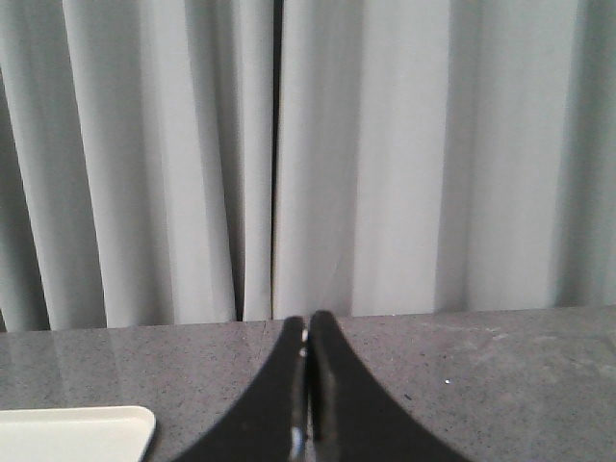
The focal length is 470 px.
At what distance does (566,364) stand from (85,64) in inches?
26.66

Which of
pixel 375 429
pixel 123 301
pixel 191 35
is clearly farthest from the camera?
pixel 123 301

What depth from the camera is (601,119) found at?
0.646 m

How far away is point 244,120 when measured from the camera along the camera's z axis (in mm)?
623

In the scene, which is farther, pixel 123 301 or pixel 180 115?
pixel 123 301

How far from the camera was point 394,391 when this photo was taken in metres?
0.515

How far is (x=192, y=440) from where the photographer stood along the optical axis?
454mm

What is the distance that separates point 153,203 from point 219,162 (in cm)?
12.0

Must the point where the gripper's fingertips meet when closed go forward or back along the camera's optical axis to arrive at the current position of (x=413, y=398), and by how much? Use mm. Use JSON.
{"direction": "forward", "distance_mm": 384}

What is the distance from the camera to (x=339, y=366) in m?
0.086

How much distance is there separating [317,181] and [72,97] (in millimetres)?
345

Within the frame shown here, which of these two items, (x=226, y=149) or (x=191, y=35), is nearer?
(x=191, y=35)

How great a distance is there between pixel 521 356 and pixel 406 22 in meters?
0.433

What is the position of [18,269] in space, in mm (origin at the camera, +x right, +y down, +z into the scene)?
(-415, 71, 695)

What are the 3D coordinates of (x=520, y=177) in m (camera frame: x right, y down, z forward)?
(0.299, -0.059, 0.662)

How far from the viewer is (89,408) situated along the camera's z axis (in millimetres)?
484

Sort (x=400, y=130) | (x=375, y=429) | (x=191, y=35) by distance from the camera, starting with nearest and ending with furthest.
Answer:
1. (x=375, y=429)
2. (x=191, y=35)
3. (x=400, y=130)

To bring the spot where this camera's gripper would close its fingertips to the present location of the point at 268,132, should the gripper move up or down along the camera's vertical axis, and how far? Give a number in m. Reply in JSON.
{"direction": "up", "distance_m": 0.148}

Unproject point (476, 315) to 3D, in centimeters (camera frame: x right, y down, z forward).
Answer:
(24.4, 13.5, 67.6)

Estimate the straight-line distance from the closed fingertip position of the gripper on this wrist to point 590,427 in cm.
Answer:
45.1

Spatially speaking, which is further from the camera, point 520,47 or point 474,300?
point 474,300

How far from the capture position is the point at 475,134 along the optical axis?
0.663 m

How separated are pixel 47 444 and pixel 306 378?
476 millimetres

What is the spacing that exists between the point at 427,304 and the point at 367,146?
0.246 metres

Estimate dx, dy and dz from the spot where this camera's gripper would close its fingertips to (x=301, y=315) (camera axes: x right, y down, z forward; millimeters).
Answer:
(-8, 108, 581)

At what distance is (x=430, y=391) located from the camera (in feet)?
1.678

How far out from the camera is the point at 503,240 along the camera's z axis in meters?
0.691
